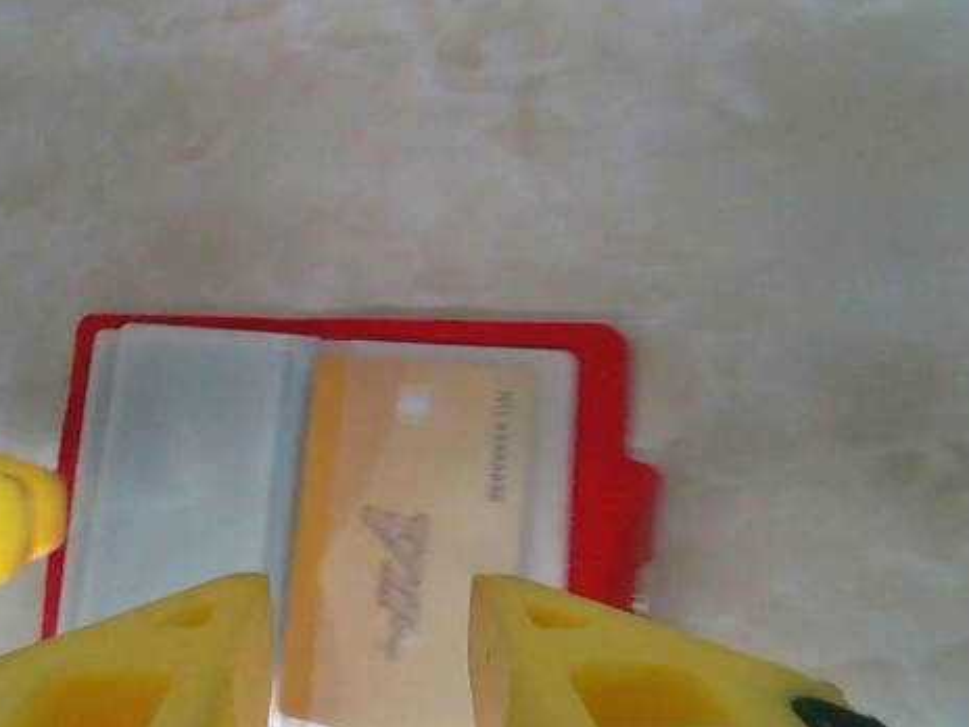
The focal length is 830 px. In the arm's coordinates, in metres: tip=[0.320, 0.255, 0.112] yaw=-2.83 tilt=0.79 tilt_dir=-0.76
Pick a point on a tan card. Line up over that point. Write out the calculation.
Tan card: at (416, 458)
Spot straight below the gripper: (558, 557)
Error right in the picture: about -0.030 m
Error up in the picture: about 0.021 m
Picture right, in the arm's axes = (cos(yaw), sin(yaw)) = (cos(-2.83), sin(-2.83)) = (-0.952, -0.307)
Picture up, in the arm's axes = (-sin(yaw), cos(yaw)) = (0.307, -0.952)
Move = error right * picture right + error up * picture up = -0.030 * (-0.952, -0.307) + 0.021 * (0.307, -0.952) = (0.035, -0.011) m
Target = tip + move = (0.320, 0.255) + (0.035, -0.011) = (0.355, 0.244) m
Length of the move = sqrt(0.035^2 + (-0.011)^2) = 0.037 m
Already lined up (within 0.02 m)? 0.037 >= 0.02, so no
